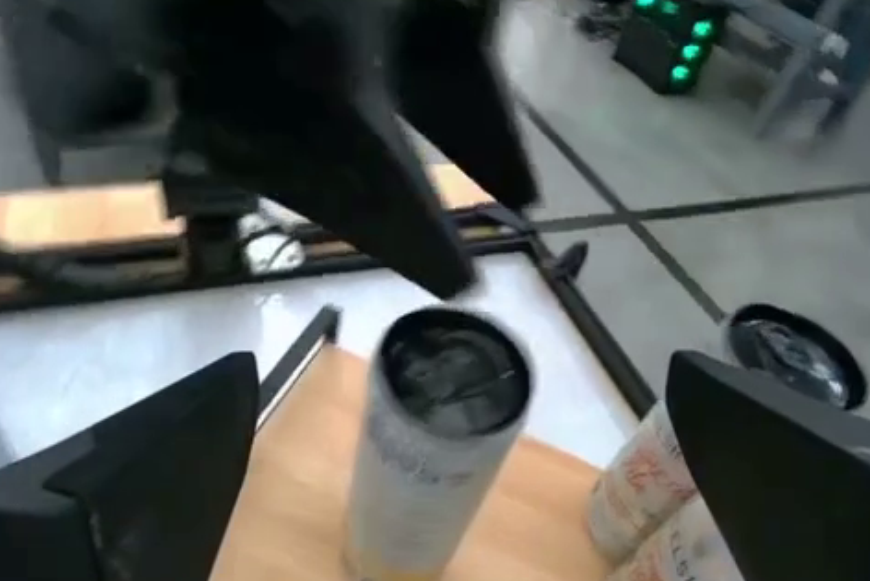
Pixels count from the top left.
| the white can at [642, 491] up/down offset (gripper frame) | 13.9 centimetres down |
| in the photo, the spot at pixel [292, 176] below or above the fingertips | above |
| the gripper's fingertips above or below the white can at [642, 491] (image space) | above |
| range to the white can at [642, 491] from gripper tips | 22.3 centimetres |
